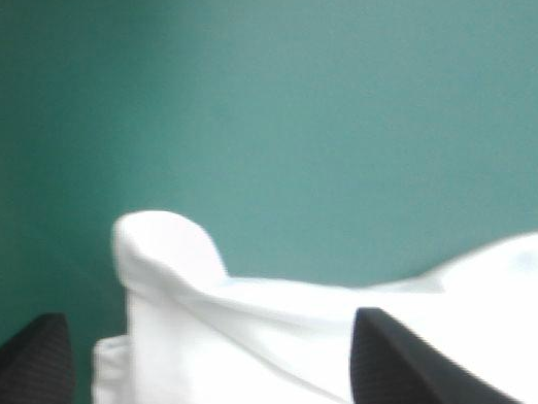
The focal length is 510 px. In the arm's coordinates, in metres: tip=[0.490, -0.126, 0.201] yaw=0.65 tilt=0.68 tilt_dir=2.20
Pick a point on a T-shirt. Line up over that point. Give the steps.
T-shirt: at (169, 247)
Where the gripper would land: (209, 363)
Error right in the image: about -0.018 m
Error up in the image: about 0.055 m
Image right, in the arm's axes = (cos(yaw), sin(yaw)) = (cos(0.65), sin(0.65)) = (0.796, 0.605)
Image up, in the arm's axes = (-sin(yaw), cos(yaw)) = (-0.605, 0.796)
Move = error right * image right + error up * image up = -0.018 * (0.796, 0.605) + 0.055 * (-0.605, 0.796) = (-0.048, 0.033) m
Target = tip + move = (0.490, -0.126) + (-0.048, 0.033) = (0.442, -0.093) m
Distance to move = sqrt((-0.048)^2 + 0.033^2) = 0.058 m
Already lined up (within 0.02 m)? 0.058 >= 0.02, so no
